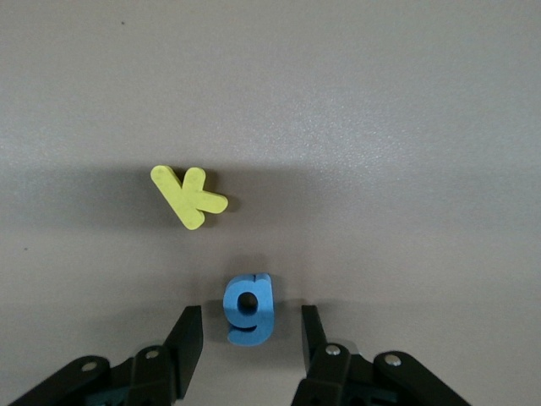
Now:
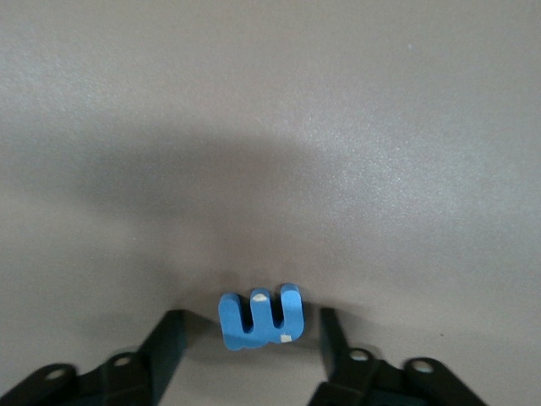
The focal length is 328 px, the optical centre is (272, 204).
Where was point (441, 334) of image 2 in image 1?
[22, 249]
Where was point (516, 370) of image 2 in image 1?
[104, 266]
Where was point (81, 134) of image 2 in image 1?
out of view
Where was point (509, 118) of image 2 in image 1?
[0, 27]
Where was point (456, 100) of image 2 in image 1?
out of view
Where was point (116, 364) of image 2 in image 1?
on the gripper
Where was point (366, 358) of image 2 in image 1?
on the gripper
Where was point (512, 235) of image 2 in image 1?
[50, 138]
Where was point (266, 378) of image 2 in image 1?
out of view
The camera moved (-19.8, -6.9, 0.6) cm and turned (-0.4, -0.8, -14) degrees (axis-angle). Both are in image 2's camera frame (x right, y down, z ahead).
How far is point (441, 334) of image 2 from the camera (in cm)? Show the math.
Match in image 1: (22, 249)
Lens distortion: small
Without the rotation = (22, 249) rotated by (0.4, 0.8, 14) degrees = (26, 186)
Parallax in x = 26 − 441 = -415 px
Pixels from centre = 26 − 272 = -246 px
Depth = (focal length × move right − pixels from centre × move ahead) ÷ parallax = (328 × (-19.8) − (-246) × 0.6) ÷ (-415) = (-6494.4 − (-147.6)) ÷ (-415) = -6346.8 ÷ (-415) = 15.3 cm
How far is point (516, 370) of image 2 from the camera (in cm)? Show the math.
Match in image 1: (104, 266)
Lens distortion: small
Without the rotation = (104, 266) rotated by (0.4, 0.8, 14) degrees = (100, 222)
Parallax in x = 100 − 516 = -416 px
Pixels from centre = 100 − 272 = -172 px
Depth = (focal length × move right − pixels from centre × move ahead) ÷ parallax = (328 × (-19.8) − (-172) × 0.6) ÷ (-416) = (-6494.4 − (-103.2)) ÷ (-416) = -6391.2 ÷ (-416) = 15.4 cm
